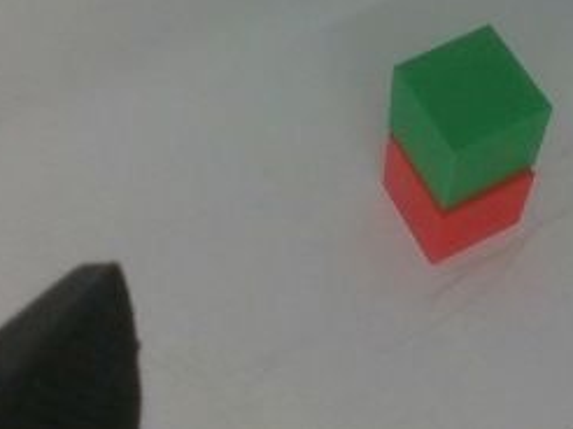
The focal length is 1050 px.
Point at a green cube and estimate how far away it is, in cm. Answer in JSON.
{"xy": [469, 108], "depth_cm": 43.9}
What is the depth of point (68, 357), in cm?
10.0
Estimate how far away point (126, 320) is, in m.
0.12
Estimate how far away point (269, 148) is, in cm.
54.6
